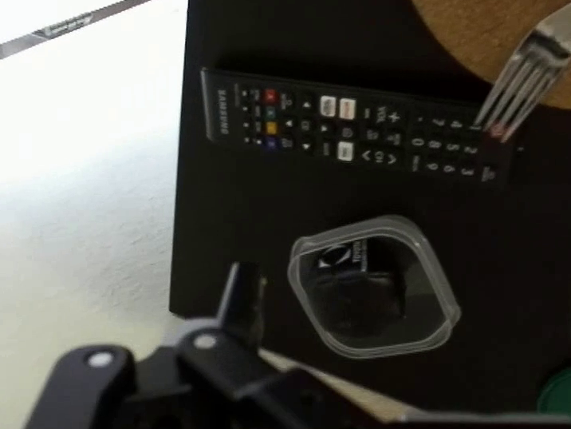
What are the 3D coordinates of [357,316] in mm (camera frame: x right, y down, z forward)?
(40, 57, 325)

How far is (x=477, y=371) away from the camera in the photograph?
0.381 m

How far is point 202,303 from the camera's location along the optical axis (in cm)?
43.2

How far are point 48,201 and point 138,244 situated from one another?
0.103m

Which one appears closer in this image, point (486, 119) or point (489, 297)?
point (486, 119)

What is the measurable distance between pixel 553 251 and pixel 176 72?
526 millimetres

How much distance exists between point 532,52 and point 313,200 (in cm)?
14.6

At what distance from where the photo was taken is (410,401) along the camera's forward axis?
1.366 ft

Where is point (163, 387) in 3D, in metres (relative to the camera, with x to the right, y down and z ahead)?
(-0.023, 0.033, 0.112)

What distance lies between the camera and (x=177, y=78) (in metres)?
0.706

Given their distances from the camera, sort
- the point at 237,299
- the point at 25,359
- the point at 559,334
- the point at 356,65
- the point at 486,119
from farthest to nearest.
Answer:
the point at 25,359
the point at 559,334
the point at 356,65
the point at 486,119
the point at 237,299

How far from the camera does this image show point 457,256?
0.339m

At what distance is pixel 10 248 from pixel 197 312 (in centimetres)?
17.7

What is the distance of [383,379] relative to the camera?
41.4 cm

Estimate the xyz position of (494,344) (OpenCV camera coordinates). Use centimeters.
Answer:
(13.2, 8.2, 36.3)

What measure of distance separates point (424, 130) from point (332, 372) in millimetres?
214

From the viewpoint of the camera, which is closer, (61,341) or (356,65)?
(356,65)

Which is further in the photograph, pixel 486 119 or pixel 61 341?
pixel 61 341

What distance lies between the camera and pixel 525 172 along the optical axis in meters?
0.299

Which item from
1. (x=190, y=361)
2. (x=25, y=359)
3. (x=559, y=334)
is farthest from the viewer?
(x=25, y=359)

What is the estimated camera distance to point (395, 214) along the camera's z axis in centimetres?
33.6

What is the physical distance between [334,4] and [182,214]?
0.174m

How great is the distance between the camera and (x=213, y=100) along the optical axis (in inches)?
12.52
